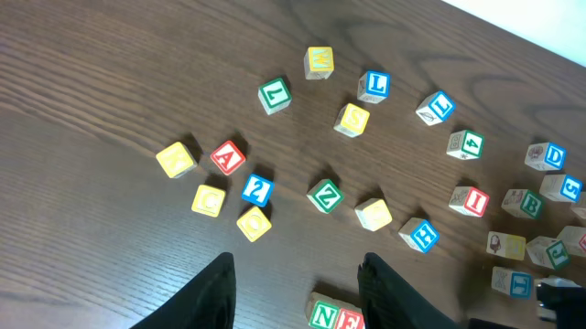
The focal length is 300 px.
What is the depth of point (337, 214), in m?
0.382
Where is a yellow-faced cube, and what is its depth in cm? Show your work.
Location: (253, 223)
Opposite edges: (242, 232), (264, 215)
Apparent size = sqrt((264 - 242)^2 + (232 - 215)^2) = 28 px
Actual size ≈ 3.0 cm
Distance = focal length * actual size / apparent size = 300 * 3.0 / 28 = 32.1 cm
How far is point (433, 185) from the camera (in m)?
0.407
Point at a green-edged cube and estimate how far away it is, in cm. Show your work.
Location: (273, 91)
Opposite edges: (268, 83), (281, 109)
Apparent size = sqrt((281 - 268)^2 + (109 - 83)^2) = 29 px
Actual size ≈ 3.3 cm
Distance = focal length * actual size / apparent size = 300 * 3.3 / 29 = 34.1 cm
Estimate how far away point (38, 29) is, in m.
0.342
